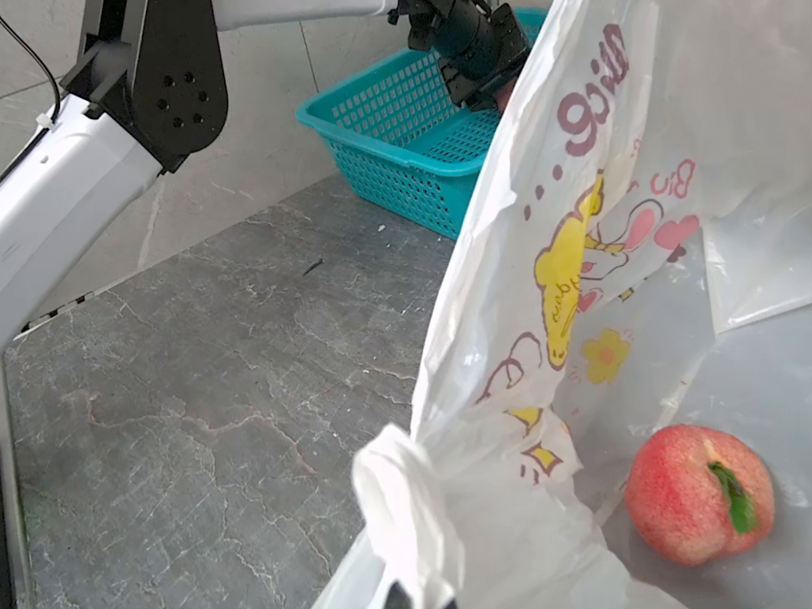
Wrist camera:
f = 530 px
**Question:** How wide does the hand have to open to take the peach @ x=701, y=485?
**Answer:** 69 millimetres wide.

